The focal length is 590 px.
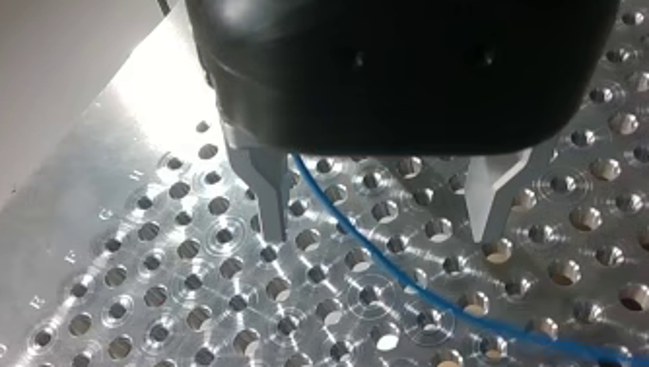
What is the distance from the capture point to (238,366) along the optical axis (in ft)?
0.608

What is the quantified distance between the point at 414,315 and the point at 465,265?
0.023 metres

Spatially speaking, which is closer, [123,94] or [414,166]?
[414,166]

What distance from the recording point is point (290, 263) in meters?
0.201

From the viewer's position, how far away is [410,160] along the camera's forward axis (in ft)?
0.694

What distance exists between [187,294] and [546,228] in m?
0.121

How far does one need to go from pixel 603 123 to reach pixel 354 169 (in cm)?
8.6

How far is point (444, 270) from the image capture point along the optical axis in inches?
7.32

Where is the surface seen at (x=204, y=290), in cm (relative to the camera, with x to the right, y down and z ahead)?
(-4.1, 3.7, 20.4)

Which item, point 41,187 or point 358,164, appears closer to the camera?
point 358,164

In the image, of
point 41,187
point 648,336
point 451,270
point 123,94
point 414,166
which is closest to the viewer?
point 648,336

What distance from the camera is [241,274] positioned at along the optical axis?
0.203m

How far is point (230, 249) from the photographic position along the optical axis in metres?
0.210

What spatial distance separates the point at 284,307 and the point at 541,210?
89 millimetres

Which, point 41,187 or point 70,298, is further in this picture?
point 41,187

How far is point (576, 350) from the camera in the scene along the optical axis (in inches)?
6.41

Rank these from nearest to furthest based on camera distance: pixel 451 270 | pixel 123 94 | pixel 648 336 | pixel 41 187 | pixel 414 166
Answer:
pixel 648 336 → pixel 451 270 → pixel 414 166 → pixel 41 187 → pixel 123 94

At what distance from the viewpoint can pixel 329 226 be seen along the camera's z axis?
0.675ft

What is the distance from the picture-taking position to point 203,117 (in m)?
0.251

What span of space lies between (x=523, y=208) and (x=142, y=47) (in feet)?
0.636

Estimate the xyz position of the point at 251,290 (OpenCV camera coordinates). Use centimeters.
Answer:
(-2.5, 3.6, 19.9)

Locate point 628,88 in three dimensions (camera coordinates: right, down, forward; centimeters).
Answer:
(10.6, -3.3, 20.6)

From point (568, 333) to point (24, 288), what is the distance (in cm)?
19.1
